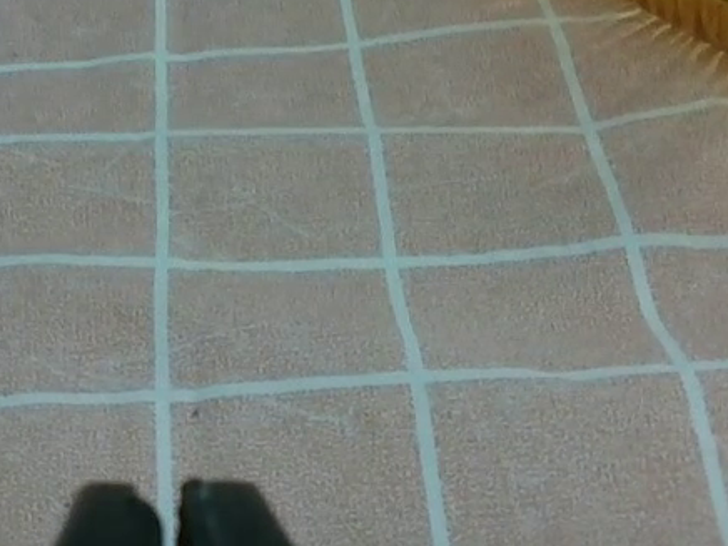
the spot at pixel (363, 2) minus the spot at pixel (677, 501) depth (mm)	106
the spot at pixel (541, 0) minus the spot at pixel (364, 296) depth (mm)	76
the spot at pixel (127, 174) → the spot at pixel (364, 296) length (mm)	63
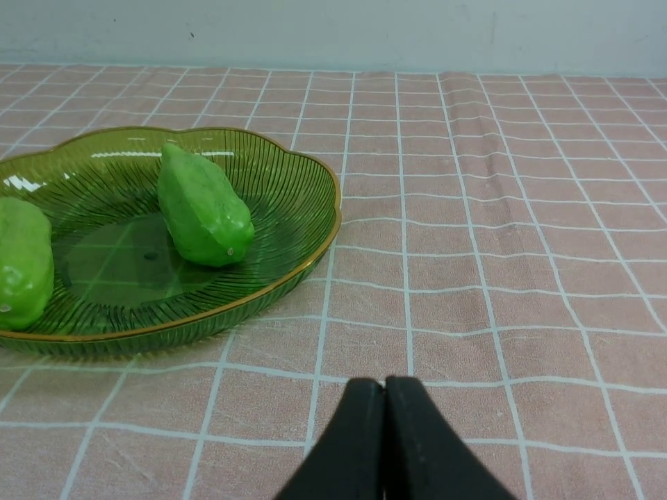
the spot at pixel (341, 37) minus the spot at pixel (652, 155) depth (mm)	172
the green plate at pixel (294, 180) → the spot at pixel (354, 237) length (mm)	60
